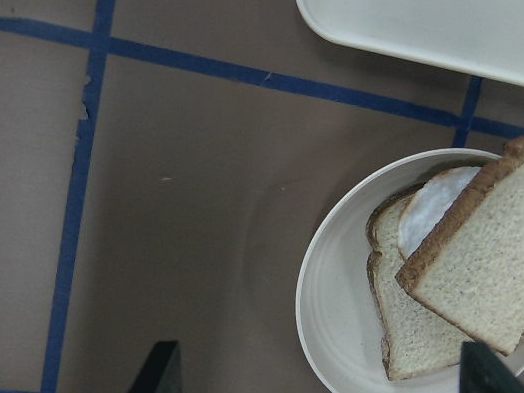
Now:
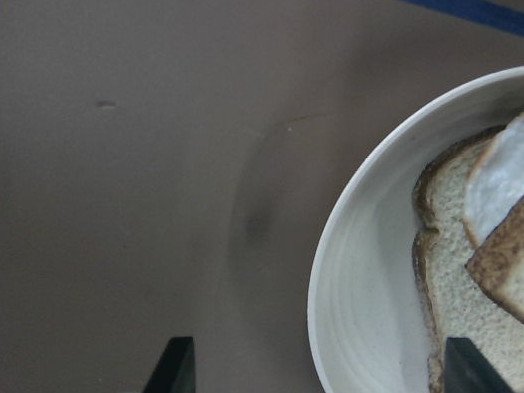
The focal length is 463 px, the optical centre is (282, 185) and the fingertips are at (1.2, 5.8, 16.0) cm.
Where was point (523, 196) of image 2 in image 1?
[430, 232]
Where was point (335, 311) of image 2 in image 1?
[315, 308]
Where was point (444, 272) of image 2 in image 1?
[387, 281]
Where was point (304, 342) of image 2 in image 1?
[294, 330]
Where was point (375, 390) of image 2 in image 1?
[344, 363]
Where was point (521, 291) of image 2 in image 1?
[429, 292]
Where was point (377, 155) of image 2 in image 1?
[341, 204]
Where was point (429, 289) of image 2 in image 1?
[377, 292]
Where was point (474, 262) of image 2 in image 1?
[400, 274]
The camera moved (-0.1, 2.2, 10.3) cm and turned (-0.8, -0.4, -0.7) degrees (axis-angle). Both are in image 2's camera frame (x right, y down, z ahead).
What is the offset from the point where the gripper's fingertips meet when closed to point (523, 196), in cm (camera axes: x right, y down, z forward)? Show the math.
Match in image 1: (430, 232)
Lens distortion: small
With the camera's turn undone = (430, 232) rotated by (0.8, 0.4, 0.7) degrees = (433, 227)
Disparity in x = 433 - 523 = -90 px
Pixels from centre = 433 - 282 = 151 px
Depth = (focal length · move right - pixels from centre · move ahead) / disparity = (463 · (-0.1) - 151 · 10.3) / (-90) = (-46.3 - 1555.3) / (-90) = -1601.6 / (-90) = 17.8 cm
Right of the camera = (x - centre x) · depth / focal length = (523 - 282) · 17.8 / 463 = 9.3 cm
Down from the camera = (y - centre y) · depth / focal length = (196 - 185) · 17.8 / 463 = 0.4 cm
Offset = (right, down, depth) - fingertips = (9.3, 0.4, 17.8) - (1.2, 5.8, 16.0) = (8.1, -5.4, 1.8) cm
Between the fingers? no
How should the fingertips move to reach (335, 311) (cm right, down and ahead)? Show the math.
Match in image 1: (315, 308)
Lens distortion: small, but the point shifts too little to triangulate reliably
Depth ≈ 20.8 cm
Right of the camera = (x - centre x) · depth / focal length = (335 - 282) · 20.8 / 463 = 2.4 cm
Down from the camera = (y - centre y) · depth / focal length = (311 - 185) · 20.8 / 463 = 5.7 cm
Offset = (right, down, depth) - fingertips = (2.4, 5.7, 20.8) - (1.2, 5.8, 16.0) = (1.2, -0.1, 4.8) cm
Between the fingers? no
